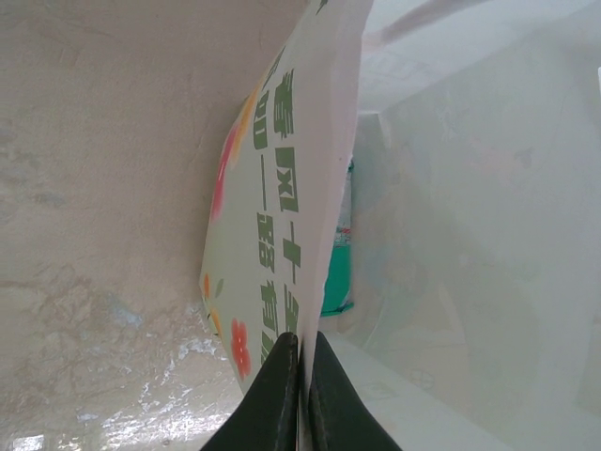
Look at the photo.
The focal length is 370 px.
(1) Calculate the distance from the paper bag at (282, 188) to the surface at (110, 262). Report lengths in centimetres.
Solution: 21.9 centimetres
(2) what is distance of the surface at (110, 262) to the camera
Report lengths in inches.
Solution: 11.0 inches
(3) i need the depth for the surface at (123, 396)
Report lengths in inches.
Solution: 11.0 inches
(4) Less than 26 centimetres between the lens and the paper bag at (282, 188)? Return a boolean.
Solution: true
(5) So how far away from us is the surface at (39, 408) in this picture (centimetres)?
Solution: 25.9 centimetres
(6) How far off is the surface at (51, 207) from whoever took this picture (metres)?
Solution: 0.264 metres
